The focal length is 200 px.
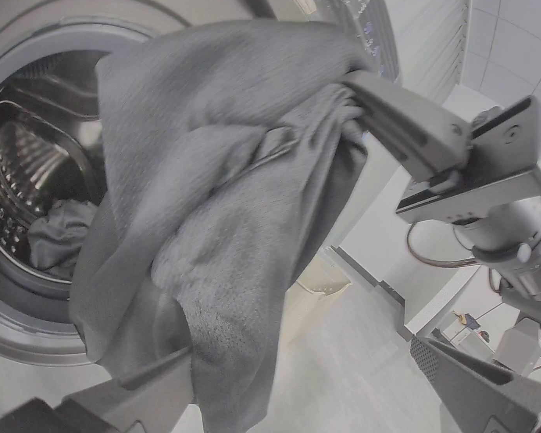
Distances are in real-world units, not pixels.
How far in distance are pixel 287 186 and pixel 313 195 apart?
18 millimetres

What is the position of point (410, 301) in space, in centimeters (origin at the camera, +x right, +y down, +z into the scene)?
(148.9, 90.9, 173.2)

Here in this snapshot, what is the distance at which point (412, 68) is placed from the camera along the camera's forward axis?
41.86 inches

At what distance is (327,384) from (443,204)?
0.89 metres

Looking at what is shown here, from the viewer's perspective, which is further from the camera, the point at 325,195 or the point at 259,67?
the point at 325,195

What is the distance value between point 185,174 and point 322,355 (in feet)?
3.29

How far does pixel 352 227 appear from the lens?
2.41m

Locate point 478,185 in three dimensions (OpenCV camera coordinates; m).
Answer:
(0.086, -0.016, 0.058)

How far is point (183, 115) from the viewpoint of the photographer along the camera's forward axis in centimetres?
6.9

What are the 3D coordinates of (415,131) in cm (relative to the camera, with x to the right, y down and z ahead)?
(6.7, -4.3, 7.8)

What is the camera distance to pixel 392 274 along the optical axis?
2.20 m

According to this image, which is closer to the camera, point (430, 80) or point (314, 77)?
point (314, 77)

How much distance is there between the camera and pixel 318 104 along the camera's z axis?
0.270 ft

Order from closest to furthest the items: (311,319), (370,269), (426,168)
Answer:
1. (426,168)
2. (311,319)
3. (370,269)

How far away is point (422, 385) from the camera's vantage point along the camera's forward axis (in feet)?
2.70

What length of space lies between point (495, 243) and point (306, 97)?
127 mm

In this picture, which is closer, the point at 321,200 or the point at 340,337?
the point at 321,200

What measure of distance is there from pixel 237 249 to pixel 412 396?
144.5 centimetres

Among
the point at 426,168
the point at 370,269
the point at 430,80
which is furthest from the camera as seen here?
the point at 370,269

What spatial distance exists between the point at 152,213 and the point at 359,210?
2377 mm

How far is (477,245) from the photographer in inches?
3.40

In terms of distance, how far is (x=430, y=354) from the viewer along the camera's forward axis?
59 millimetres

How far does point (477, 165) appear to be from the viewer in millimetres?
60
